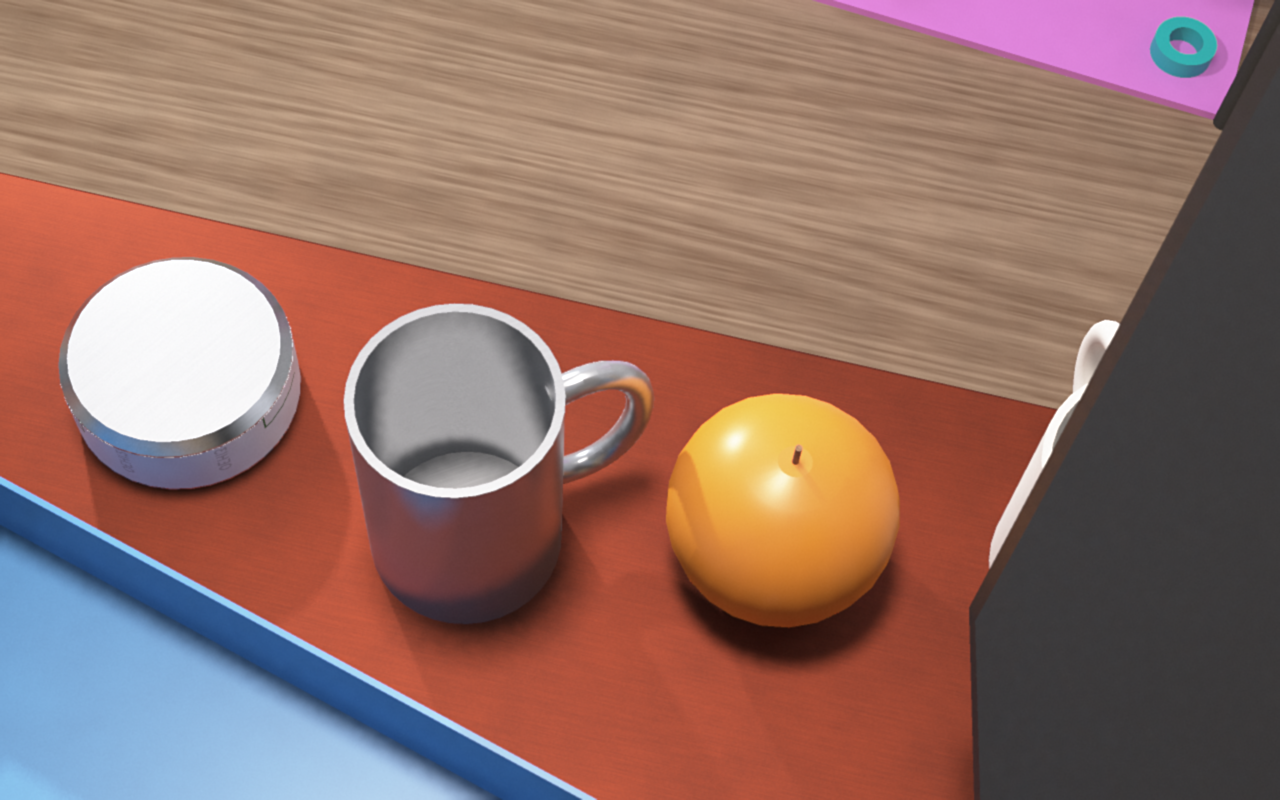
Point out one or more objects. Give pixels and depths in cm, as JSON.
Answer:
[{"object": "can", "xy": [180, 372], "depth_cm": 68.4}]

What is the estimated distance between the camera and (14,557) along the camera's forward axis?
0.681 m

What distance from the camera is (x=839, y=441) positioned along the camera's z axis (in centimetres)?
64.0

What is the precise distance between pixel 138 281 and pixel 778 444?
251 millimetres

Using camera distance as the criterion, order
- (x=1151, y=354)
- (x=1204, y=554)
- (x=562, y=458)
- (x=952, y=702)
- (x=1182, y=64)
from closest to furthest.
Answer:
(x=1204, y=554) → (x=1151, y=354) → (x=562, y=458) → (x=952, y=702) → (x=1182, y=64)

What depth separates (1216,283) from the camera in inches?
14.33

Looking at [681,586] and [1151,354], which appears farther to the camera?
[681,586]

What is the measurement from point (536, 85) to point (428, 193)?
0.502 ft

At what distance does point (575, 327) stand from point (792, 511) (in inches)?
6.04

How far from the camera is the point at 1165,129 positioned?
1.724m

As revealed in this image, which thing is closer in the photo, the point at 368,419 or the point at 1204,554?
the point at 1204,554

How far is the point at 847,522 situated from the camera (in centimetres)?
63.0

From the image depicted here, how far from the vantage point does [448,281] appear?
2.458 feet

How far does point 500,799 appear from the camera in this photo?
0.647m

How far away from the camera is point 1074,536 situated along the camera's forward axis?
1.507ft

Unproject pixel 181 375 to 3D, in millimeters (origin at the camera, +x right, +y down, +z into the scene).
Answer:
(-167, -9, 683)

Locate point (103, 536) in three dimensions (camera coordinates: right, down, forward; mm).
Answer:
(-181, 46, 633)

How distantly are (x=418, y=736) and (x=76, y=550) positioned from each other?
0.141 metres
